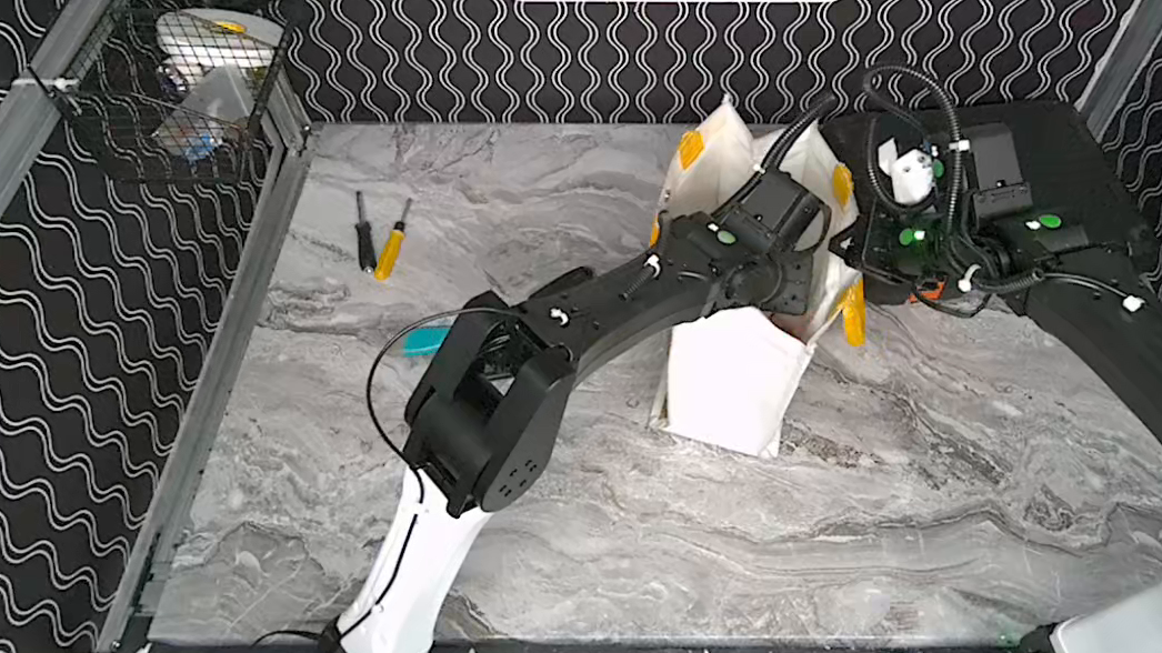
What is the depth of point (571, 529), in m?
0.870
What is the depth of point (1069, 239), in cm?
59.7
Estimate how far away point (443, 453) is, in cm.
56.5
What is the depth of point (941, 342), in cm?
101.2
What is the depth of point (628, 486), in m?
0.896
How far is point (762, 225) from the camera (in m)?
0.743
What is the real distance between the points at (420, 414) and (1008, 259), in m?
0.437
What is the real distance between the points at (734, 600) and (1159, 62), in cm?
87.8
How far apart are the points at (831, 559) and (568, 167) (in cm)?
60.6
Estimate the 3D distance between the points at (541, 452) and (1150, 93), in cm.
99.8
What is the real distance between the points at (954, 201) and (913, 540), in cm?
40.2
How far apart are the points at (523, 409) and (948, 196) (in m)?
0.385
